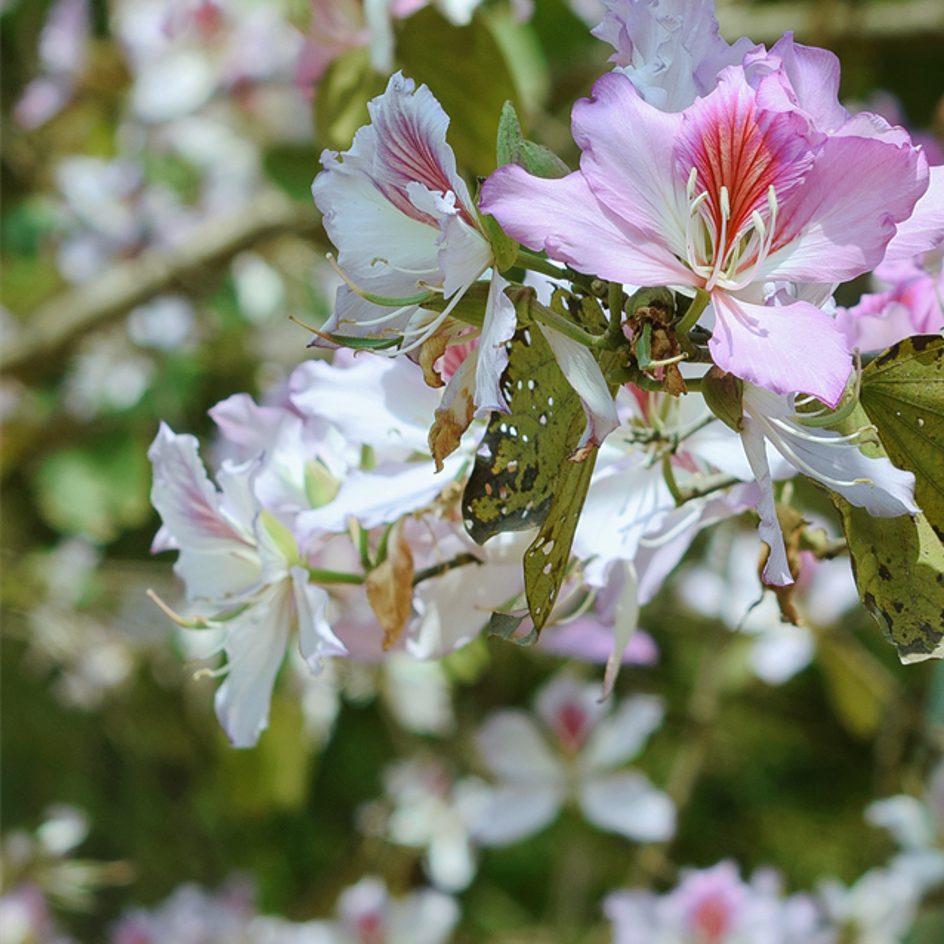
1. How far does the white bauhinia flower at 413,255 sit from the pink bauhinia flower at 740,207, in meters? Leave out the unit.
0.068
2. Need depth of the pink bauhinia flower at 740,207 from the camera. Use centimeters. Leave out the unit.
55.2
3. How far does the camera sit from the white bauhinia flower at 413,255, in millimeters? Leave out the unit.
571
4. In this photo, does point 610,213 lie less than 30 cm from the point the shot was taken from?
no
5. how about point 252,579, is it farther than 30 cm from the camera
yes
